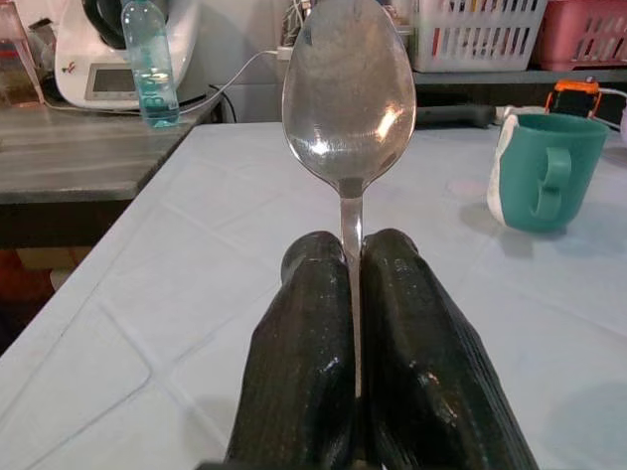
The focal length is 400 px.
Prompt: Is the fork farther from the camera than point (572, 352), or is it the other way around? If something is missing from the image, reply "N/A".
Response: N/A

Prompt: Camera-to-point (14, 13) range? No need to be exact. Say it as you would aloud.
Response: thirty-four inches

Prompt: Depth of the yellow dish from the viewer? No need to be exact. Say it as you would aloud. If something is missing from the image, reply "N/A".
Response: N/A

Prompt: I want to know how far the spoon is from the camera. No need to be exact. Say it as you would aloud. If something is missing from the image, reply "N/A".
Response: five inches

